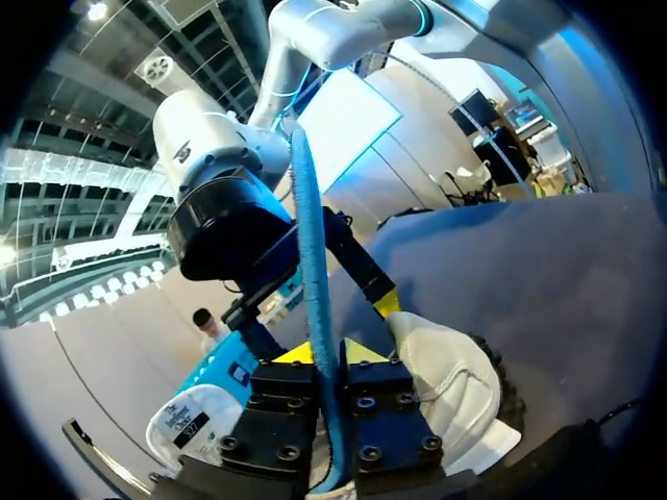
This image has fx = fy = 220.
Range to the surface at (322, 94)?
Approximately 1453 millimetres.
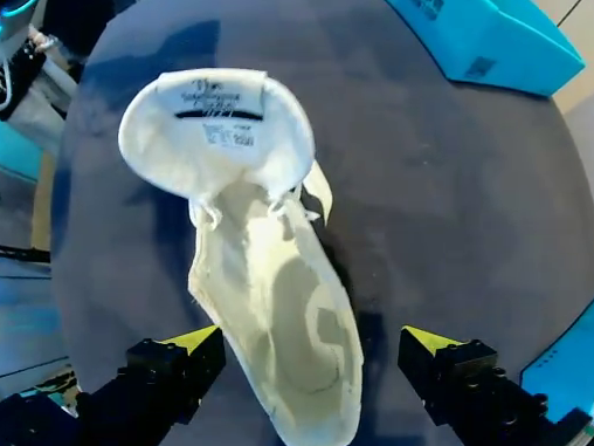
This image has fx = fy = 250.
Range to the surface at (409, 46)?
Approximately 263 millimetres.
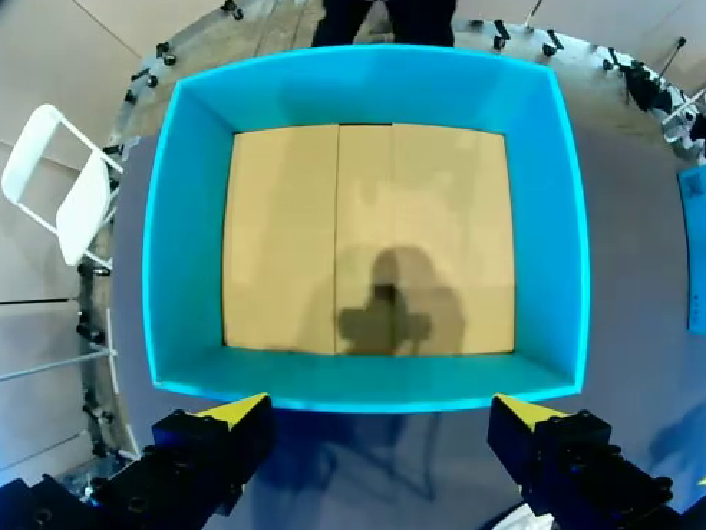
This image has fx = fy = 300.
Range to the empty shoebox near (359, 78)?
Approximately 260 millimetres.
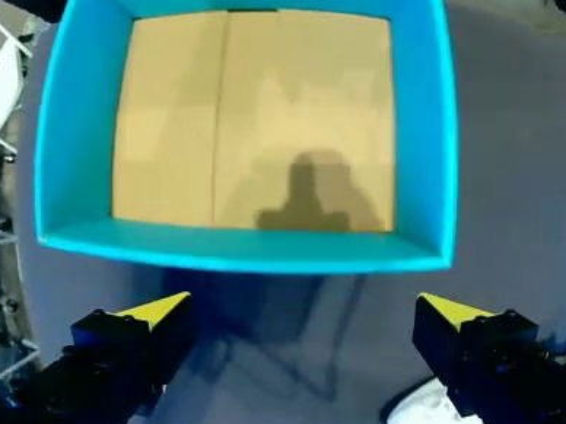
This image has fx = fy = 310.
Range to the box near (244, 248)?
Approximately 261 millimetres.
